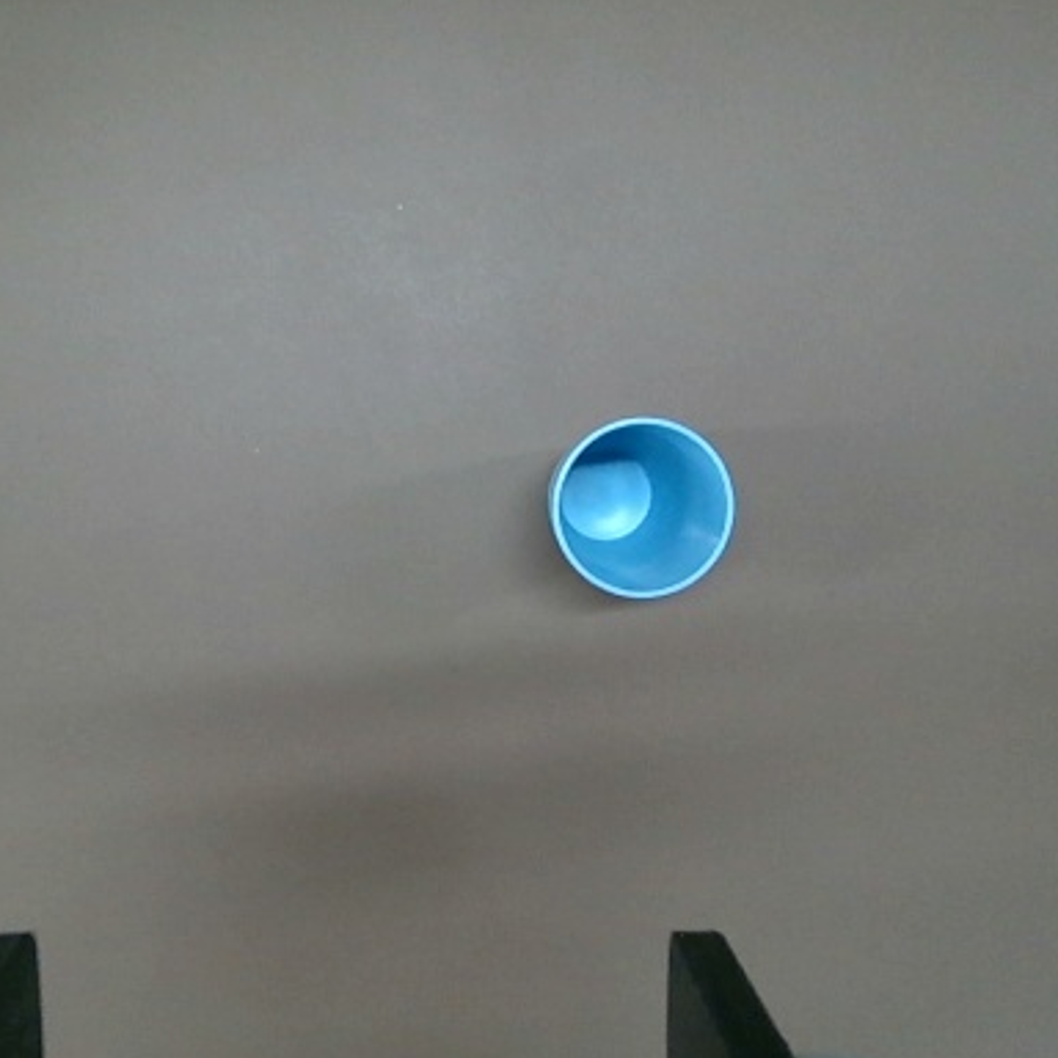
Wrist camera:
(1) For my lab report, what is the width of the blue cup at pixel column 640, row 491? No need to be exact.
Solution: about 0.09 m
